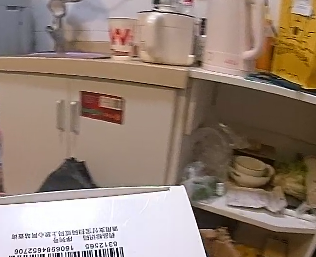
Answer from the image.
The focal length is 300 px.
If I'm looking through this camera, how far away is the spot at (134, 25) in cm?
84cm

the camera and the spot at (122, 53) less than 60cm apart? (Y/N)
N

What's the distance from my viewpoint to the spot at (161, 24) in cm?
78cm

